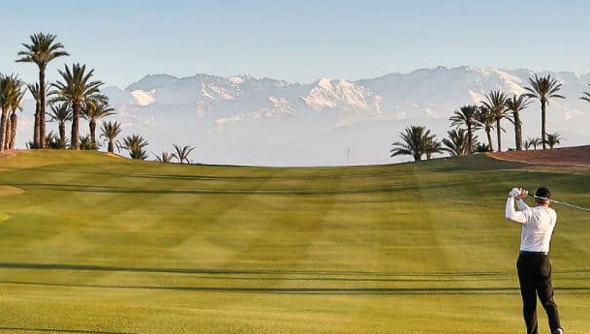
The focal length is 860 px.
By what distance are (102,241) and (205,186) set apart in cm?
2893

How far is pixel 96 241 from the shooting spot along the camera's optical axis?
1380 inches

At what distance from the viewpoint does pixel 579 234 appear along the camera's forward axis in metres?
36.8

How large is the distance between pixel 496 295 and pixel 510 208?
37.0ft

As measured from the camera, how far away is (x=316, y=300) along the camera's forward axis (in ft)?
71.5

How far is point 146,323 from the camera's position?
50.0 ft

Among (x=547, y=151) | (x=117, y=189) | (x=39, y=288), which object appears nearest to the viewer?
(x=39, y=288)

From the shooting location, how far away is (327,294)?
23.3m

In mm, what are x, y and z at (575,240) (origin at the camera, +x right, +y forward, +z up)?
(11632, 35338, -3049)

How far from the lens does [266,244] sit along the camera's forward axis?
117 feet

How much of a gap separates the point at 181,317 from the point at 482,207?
112ft

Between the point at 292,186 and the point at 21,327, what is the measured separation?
165 feet

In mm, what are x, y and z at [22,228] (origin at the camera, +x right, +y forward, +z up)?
(-11606, 36836, -2645)

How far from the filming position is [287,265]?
2960 cm

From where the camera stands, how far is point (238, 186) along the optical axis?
211ft

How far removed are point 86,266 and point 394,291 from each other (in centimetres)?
1050

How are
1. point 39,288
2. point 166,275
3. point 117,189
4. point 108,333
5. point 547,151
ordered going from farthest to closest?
point 547,151, point 117,189, point 166,275, point 39,288, point 108,333

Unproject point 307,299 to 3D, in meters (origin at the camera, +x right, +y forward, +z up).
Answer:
(0.32, 22.05, -3.41)

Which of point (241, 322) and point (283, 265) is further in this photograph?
point (283, 265)

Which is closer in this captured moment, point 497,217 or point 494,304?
point 494,304

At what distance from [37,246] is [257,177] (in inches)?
1577

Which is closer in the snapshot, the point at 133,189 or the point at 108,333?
the point at 108,333

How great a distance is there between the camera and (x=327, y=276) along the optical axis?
27.4 m
